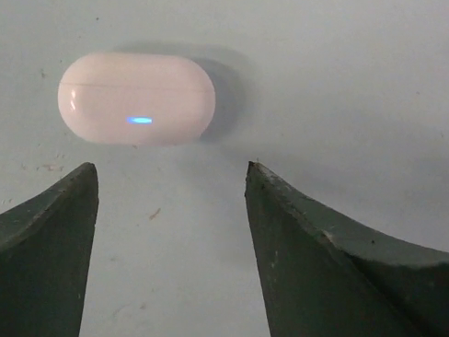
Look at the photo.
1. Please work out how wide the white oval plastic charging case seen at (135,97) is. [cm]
3.7 centimetres
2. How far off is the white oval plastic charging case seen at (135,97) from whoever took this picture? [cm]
15.7 centimetres
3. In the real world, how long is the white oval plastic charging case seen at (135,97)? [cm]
6.4 centimetres
